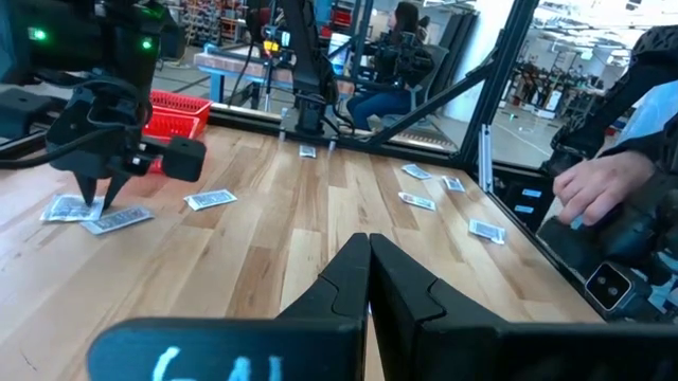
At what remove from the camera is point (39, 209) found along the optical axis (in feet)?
1.194

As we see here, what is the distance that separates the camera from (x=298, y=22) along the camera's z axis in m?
0.570

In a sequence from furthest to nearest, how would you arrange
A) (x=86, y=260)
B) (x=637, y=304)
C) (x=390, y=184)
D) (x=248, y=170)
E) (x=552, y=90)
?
1. (x=552, y=90)
2. (x=390, y=184)
3. (x=248, y=170)
4. (x=637, y=304)
5. (x=86, y=260)

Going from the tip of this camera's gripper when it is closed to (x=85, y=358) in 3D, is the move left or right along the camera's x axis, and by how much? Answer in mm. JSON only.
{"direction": "left", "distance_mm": 187}

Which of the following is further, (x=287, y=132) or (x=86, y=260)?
(x=287, y=132)

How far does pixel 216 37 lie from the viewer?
133.40 inches

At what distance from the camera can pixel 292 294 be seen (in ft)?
1.090

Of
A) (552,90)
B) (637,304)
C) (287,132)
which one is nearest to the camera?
(637,304)

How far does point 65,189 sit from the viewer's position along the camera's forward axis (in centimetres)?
40.5

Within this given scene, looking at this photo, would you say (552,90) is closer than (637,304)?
No

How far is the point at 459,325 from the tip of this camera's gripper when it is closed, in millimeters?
57

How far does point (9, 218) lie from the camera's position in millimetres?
341

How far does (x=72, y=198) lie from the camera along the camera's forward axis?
393mm

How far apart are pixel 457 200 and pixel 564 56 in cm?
370.7

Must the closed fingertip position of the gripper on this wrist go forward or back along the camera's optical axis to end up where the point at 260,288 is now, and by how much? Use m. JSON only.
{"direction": "forward", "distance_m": 0.221}

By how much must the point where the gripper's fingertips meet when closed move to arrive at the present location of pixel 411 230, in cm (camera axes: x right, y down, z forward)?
(9.1, 3.3, 38.8)

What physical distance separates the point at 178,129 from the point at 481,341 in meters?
0.632

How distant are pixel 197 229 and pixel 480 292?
1.099 ft

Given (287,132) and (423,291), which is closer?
(423,291)

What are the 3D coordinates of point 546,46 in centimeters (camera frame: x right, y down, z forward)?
(208.4, -151.0, 346.0)

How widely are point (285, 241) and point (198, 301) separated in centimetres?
12.9

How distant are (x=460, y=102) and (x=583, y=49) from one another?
3.483 meters

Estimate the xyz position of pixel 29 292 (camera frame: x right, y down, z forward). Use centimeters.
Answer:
(-25.0, 7.9, 27.2)

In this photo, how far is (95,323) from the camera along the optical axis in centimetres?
26.0

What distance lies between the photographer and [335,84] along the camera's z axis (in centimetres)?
72.7

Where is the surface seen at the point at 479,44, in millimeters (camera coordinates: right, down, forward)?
(1286, -1393, 3181)

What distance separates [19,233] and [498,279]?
520mm
